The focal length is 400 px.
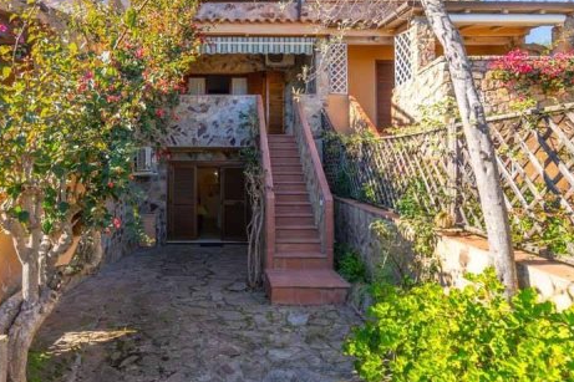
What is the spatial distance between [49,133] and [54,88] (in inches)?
24.3

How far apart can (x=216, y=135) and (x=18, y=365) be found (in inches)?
352

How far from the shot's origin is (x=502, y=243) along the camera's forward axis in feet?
13.7

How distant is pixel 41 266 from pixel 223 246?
29.9 ft

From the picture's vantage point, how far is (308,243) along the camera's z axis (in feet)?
29.1

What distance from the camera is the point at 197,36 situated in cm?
1094

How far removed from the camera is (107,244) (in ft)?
31.9

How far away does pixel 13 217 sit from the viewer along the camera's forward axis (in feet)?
11.7

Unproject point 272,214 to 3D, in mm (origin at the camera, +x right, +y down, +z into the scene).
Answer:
(-374, 477, 8434)

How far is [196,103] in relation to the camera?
1167 cm

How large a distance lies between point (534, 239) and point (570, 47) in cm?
1171

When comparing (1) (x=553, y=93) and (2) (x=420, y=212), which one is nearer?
(2) (x=420, y=212)

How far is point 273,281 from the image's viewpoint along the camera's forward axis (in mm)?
7575

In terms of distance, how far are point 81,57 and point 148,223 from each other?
860 centimetres

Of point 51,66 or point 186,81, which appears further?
point 186,81

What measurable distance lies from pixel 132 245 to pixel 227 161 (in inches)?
157

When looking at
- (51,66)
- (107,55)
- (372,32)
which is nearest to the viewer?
(51,66)

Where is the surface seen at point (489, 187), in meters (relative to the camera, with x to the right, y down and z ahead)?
(1.95, -0.05, 4.22)

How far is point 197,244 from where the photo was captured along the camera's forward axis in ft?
42.8

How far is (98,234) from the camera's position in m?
4.50

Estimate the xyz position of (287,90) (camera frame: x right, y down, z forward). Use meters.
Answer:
(-0.10, -3.72, 14.64)

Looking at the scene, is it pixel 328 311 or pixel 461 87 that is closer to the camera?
pixel 461 87

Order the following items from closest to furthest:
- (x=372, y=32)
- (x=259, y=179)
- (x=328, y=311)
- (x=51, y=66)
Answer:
(x=51, y=66) → (x=328, y=311) → (x=259, y=179) → (x=372, y=32)
